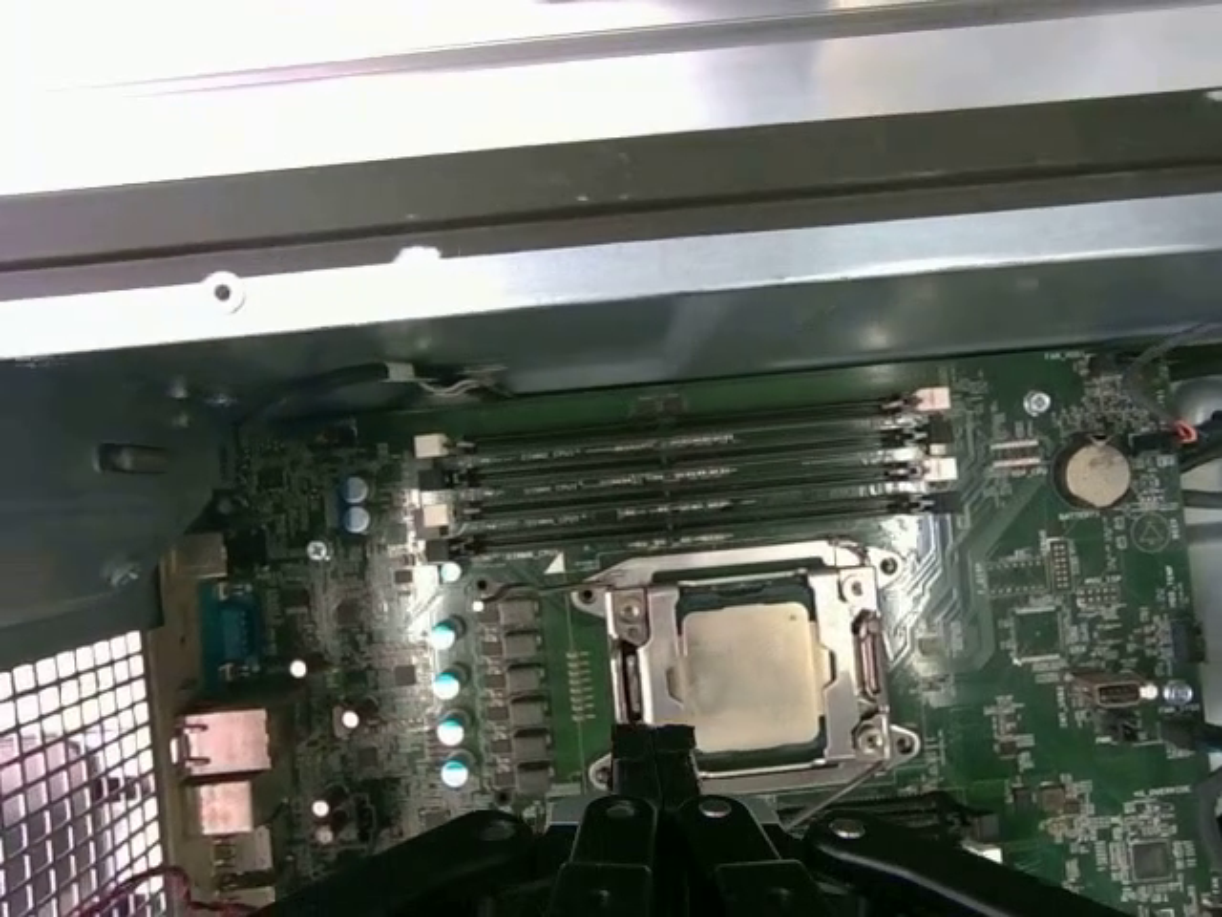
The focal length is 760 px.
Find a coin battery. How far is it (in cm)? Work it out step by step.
Location: (1093, 472)
Endpoints: (1056, 473), (1131, 473)
Apparent size = 1131 − 1056 = 75 px
Physical size ≈ 2.3 cm
Depth = focal length × physical size ÷ apparent size = 760 × 2.3 ÷ 75 = 23.3 cm
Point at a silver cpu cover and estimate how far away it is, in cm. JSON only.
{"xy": [640, 660], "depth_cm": 22.8}
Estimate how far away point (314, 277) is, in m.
0.087
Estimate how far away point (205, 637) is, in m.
0.223
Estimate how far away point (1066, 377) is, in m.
0.237
